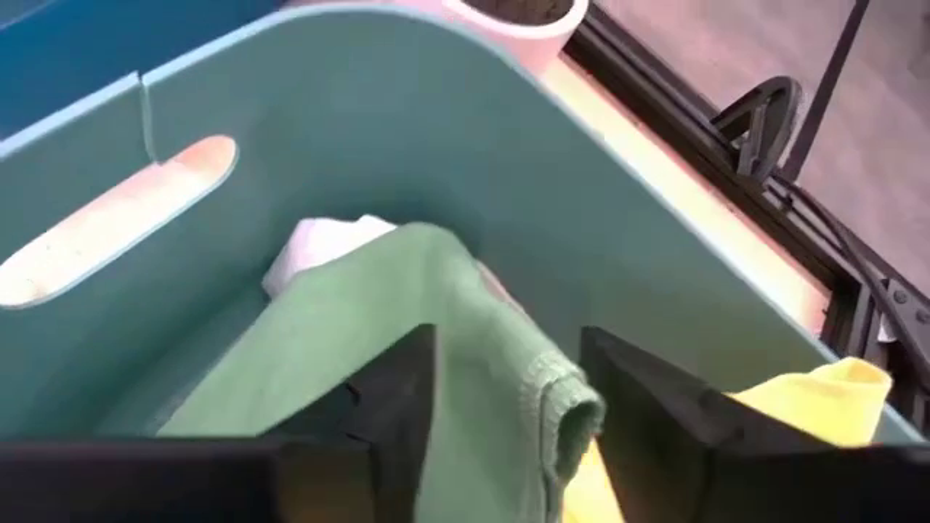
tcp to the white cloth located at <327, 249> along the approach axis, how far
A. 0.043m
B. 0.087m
A
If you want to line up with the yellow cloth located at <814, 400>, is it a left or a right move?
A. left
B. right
B
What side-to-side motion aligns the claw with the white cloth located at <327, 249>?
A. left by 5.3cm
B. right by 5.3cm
A
